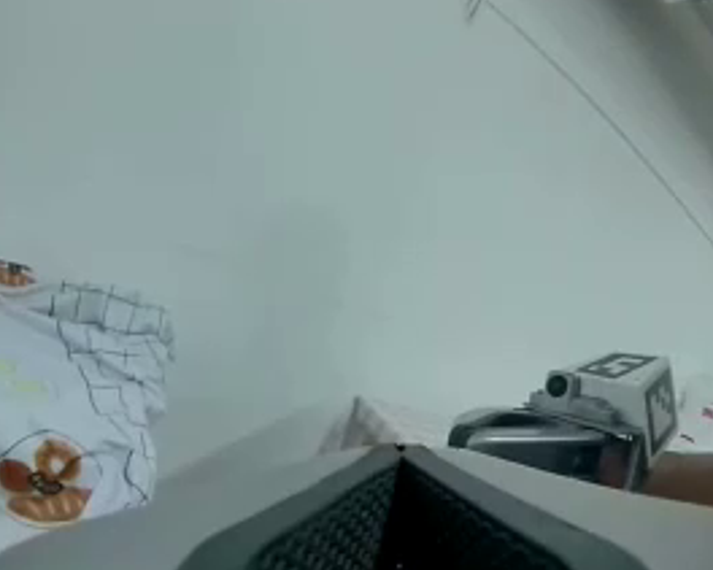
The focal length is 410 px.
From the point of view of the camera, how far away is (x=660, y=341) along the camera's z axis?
195.2 cm

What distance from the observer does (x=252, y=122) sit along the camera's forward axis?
1.01 metres

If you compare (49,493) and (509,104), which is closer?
(49,493)

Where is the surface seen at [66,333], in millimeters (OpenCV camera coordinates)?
(-526, 96, 668)

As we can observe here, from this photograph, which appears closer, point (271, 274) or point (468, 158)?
point (271, 274)

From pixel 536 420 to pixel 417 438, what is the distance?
74.0 centimetres

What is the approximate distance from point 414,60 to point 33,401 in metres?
1.26

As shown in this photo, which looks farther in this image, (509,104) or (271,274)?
(509,104)

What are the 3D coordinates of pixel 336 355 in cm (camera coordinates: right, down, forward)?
(-6.0, 20.7, 120.0)

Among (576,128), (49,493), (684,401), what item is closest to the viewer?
(49,493)

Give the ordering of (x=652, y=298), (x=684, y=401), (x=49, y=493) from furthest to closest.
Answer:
1. (x=684, y=401)
2. (x=652, y=298)
3. (x=49, y=493)

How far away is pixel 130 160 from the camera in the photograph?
0.92 metres

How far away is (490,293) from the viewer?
4.578ft

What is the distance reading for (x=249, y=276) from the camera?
1075 mm

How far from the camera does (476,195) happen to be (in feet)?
4.32

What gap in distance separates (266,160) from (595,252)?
1.42m

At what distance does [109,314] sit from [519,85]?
1.48 meters

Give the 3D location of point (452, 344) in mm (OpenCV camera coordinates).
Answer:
(324, 206, 1360)

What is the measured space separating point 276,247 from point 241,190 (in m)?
0.18

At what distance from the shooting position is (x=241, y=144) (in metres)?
1.02

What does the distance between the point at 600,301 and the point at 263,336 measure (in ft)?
4.82

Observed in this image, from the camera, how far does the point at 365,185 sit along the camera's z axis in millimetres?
1161

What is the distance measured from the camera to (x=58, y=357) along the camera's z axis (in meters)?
0.61
